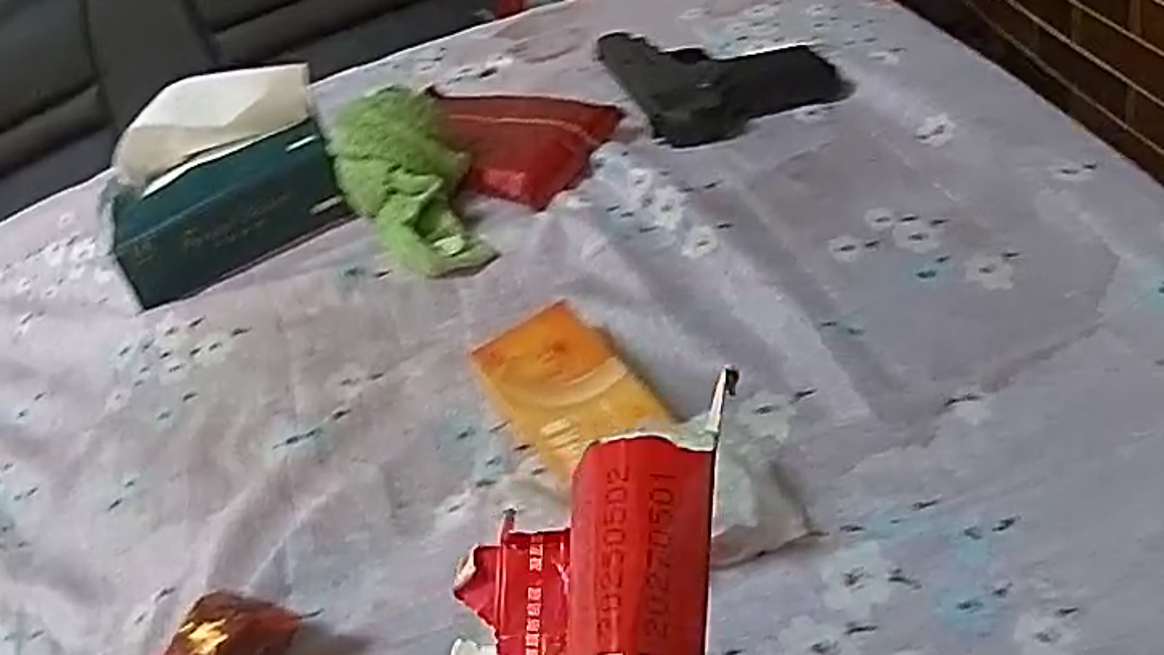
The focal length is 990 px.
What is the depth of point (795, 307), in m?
0.404
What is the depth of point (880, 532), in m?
0.320
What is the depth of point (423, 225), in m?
0.495
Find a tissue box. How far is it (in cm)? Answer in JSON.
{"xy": [236, 209], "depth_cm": 51.0}
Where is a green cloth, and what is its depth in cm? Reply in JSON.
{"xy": [397, 166], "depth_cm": 49.5}
